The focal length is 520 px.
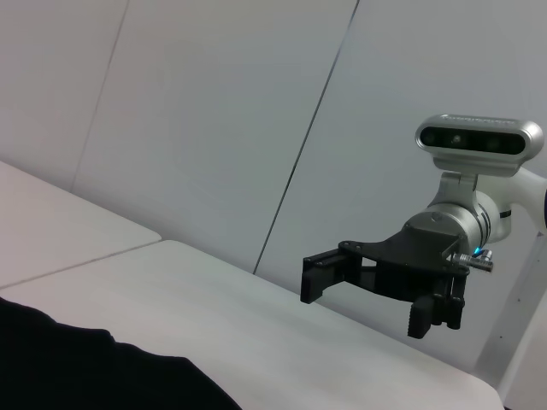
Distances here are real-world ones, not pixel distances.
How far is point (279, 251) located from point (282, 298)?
0.098m

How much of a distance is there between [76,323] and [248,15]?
1.893ft

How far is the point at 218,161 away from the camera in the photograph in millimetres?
913

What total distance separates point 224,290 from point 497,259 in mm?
425

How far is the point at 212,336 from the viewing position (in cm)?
61.4

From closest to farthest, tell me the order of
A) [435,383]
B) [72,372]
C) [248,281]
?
[72,372] → [435,383] → [248,281]

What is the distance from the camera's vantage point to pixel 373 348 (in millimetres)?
763

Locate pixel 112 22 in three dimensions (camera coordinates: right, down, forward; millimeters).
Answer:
(-274, -329, 929)

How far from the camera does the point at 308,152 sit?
0.871 m

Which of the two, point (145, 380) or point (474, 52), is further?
point (474, 52)

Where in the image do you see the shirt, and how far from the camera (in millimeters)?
(85, 376), 444 millimeters

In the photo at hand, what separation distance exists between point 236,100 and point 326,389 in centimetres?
50.7

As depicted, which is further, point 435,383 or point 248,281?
point 248,281

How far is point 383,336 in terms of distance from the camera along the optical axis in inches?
32.74

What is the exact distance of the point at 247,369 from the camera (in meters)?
0.567

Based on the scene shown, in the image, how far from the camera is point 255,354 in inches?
23.92

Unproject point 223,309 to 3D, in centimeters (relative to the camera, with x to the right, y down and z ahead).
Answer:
(-5.9, 13.6, 70.0)

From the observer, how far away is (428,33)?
0.807m
